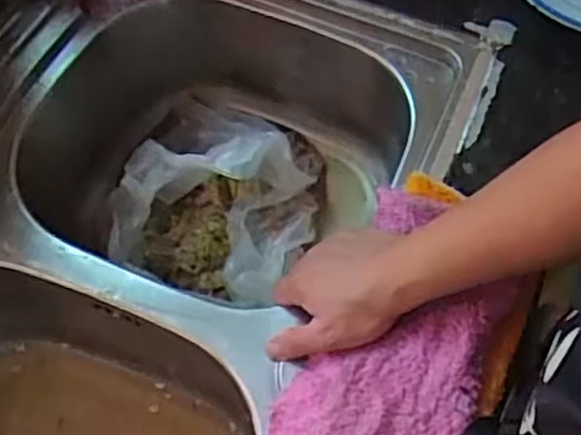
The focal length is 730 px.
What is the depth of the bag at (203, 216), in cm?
72.8
